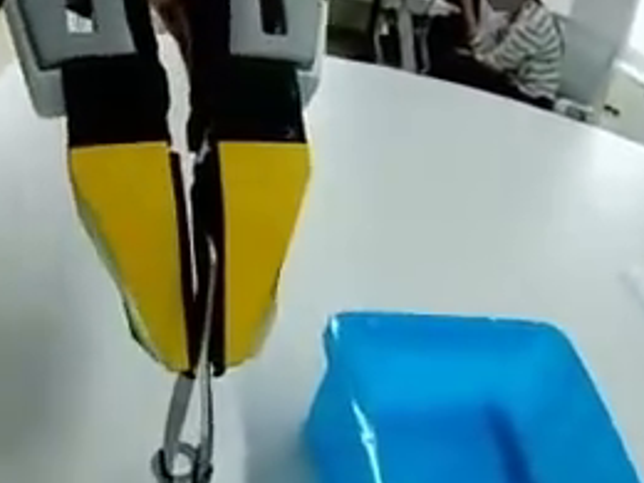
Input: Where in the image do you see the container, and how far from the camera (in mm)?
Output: 523,412, 232 mm
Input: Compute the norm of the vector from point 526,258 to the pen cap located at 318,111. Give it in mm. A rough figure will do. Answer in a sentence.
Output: No pen cap in view, so I can't say.
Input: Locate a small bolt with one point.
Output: I don't see any small bolt in this image.
